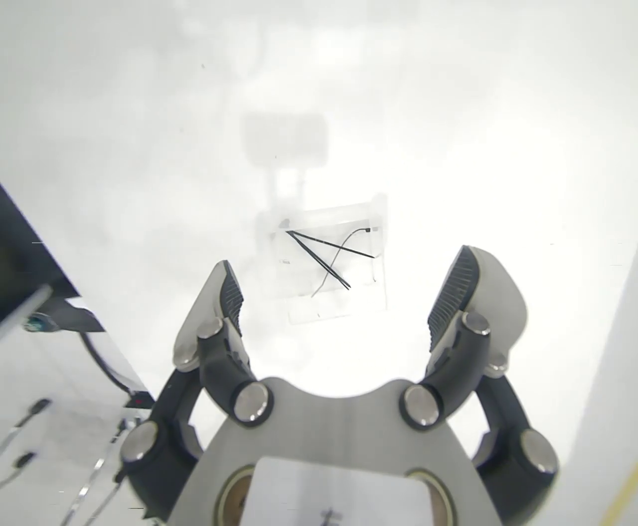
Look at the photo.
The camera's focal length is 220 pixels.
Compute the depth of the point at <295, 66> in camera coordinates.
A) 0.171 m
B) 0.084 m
A
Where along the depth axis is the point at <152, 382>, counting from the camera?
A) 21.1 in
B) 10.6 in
B
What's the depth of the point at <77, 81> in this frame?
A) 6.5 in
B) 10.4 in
A
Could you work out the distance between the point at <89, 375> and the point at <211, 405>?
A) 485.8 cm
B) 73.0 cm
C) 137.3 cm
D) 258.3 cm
C
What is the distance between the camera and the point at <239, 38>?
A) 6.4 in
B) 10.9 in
A
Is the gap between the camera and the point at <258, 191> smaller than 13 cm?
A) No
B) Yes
A
